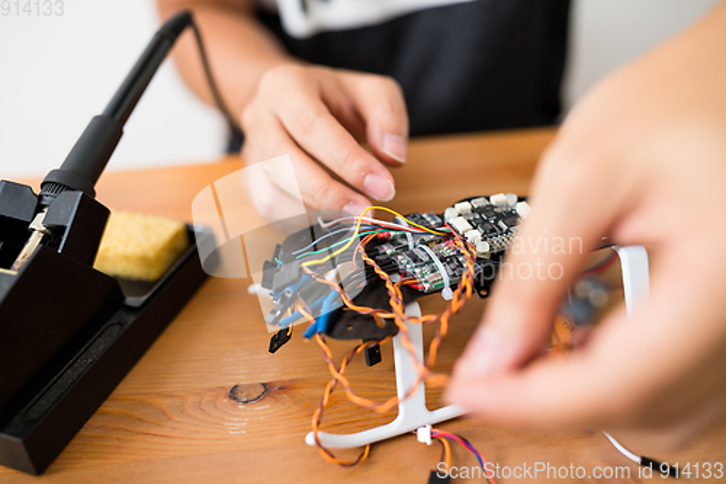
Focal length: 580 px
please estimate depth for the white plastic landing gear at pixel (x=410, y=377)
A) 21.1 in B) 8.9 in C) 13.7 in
B) 8.9 in
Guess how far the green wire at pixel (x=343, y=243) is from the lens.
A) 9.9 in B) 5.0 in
A) 9.9 in
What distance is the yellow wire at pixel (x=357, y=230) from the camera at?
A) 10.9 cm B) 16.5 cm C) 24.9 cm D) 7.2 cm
C) 24.9 cm
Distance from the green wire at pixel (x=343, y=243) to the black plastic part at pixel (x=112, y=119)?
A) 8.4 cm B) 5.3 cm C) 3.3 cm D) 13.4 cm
D) 13.4 cm
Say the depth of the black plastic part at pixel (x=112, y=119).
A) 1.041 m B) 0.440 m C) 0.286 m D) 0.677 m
C) 0.286 m
